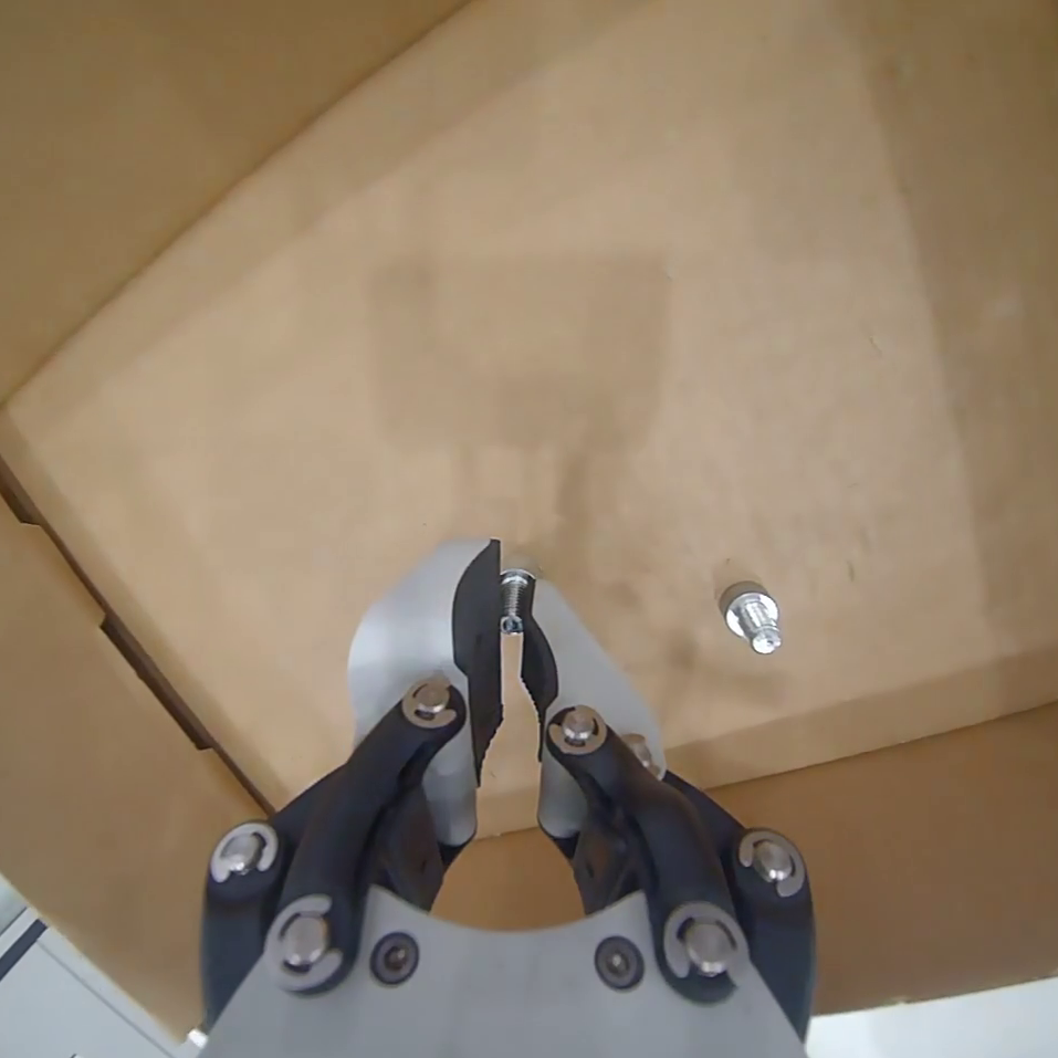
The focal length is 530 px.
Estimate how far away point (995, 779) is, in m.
0.12
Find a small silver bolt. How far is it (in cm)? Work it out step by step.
Location: (752, 614)
Edge pixels: (728, 588), (780, 645)
Size in the image = √((780 − 728)² + (645 − 588)²) = 77 px
Real size ≈ 1.9 cm
Depth = focal length × real size / size in the image = 530 × 1.9 / 77 = 13.1 cm
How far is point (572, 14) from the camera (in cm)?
9.5
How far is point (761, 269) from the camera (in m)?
0.11
